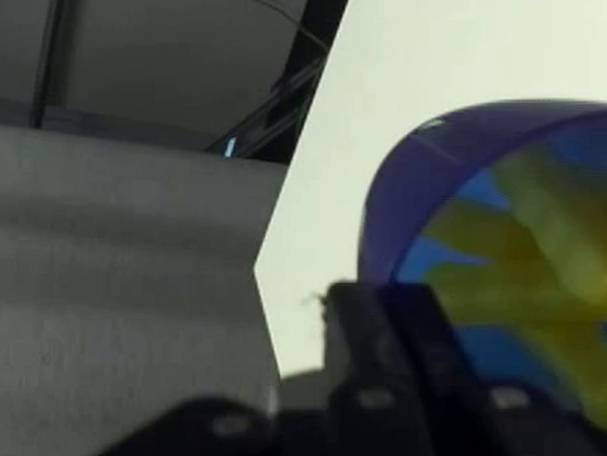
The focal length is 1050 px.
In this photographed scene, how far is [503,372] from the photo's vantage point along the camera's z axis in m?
0.192

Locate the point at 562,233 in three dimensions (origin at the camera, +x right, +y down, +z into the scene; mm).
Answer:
(46, 1, 198)

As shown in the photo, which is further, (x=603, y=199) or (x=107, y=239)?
(x=107, y=239)

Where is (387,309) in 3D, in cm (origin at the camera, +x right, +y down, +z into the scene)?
(1.2, 1.2, 15.8)

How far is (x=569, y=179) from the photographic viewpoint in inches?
7.86

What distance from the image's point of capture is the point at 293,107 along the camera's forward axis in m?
3.469

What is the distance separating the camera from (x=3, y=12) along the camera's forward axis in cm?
304.4

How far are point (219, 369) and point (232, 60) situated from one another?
1.939m

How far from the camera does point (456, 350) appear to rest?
0.146m

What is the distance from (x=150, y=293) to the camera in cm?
168.3

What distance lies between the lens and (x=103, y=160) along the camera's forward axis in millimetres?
1928

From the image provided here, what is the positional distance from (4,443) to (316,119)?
26.24 inches

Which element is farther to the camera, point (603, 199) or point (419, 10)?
point (419, 10)

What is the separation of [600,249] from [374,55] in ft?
2.246

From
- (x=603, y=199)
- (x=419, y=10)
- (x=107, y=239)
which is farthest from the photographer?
(x=107, y=239)

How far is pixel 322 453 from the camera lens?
125 millimetres

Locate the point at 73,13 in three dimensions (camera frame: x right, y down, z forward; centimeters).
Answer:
(-70.4, -65.6, 313.7)

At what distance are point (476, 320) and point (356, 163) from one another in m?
0.676

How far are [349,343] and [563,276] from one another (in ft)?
0.212

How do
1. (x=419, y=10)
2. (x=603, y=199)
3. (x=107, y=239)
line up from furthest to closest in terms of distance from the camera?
(x=107, y=239), (x=419, y=10), (x=603, y=199)

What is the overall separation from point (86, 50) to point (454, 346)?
10.478 feet

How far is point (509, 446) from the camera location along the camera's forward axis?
12.0 cm
